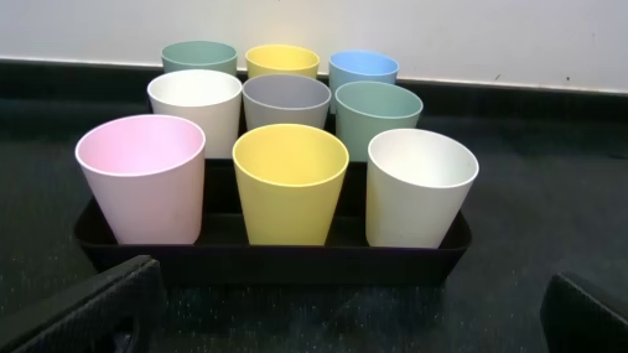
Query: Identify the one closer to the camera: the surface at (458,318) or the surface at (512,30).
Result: the surface at (458,318)
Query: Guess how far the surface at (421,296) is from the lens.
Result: around 0.292 m
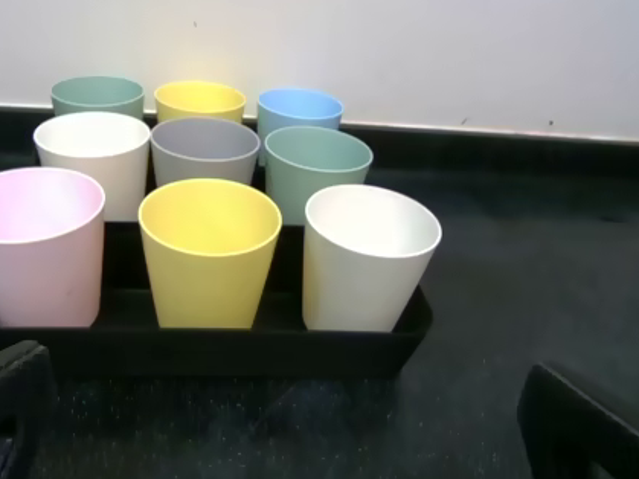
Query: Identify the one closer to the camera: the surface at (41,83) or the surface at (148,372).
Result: the surface at (148,372)
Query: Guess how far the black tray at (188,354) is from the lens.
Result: around 0.264 m
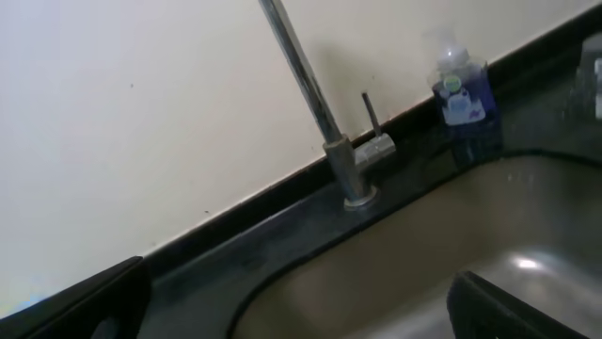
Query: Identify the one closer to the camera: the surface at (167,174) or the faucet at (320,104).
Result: the faucet at (320,104)
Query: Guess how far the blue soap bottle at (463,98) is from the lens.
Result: around 0.419 m
